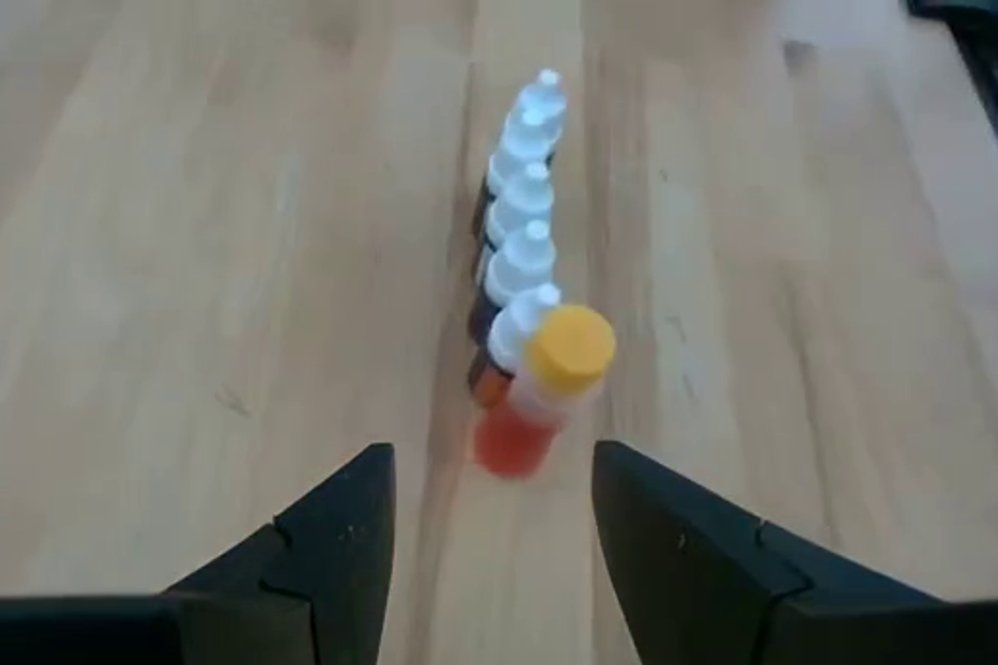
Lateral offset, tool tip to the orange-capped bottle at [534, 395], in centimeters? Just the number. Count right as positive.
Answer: 1.1
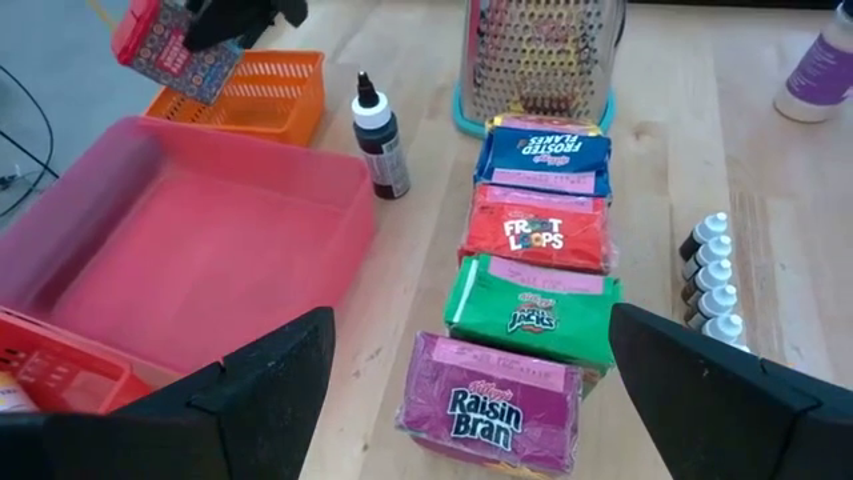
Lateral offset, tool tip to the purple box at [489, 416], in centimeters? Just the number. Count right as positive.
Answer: 1.3
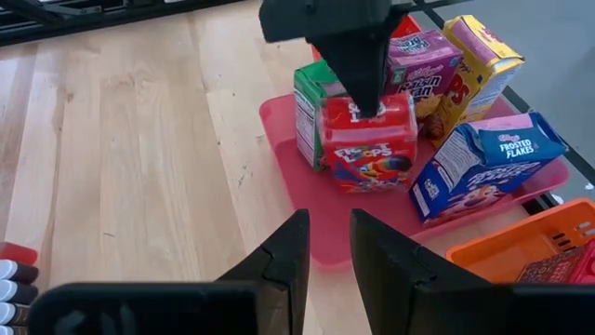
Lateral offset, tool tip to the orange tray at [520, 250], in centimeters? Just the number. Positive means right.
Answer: 20.8
